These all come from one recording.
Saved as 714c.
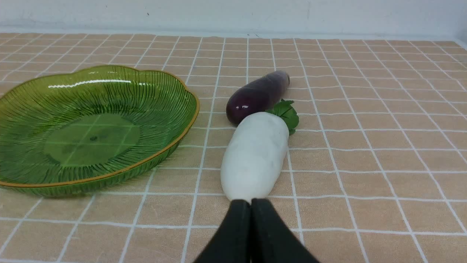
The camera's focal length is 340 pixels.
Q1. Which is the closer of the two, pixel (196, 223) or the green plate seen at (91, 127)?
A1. pixel (196, 223)

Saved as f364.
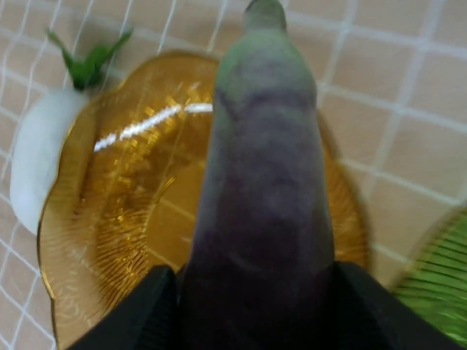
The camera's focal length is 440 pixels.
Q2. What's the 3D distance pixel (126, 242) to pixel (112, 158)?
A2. 6.8 cm

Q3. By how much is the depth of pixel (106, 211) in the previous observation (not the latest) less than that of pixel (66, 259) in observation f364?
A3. 5.4 cm

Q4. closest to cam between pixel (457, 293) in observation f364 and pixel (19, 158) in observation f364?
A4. pixel (457, 293) in observation f364

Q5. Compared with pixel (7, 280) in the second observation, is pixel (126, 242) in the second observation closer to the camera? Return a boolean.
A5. true

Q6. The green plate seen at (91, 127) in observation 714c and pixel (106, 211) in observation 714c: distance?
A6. 14.4 cm

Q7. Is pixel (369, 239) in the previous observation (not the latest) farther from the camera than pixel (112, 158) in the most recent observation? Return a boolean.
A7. false

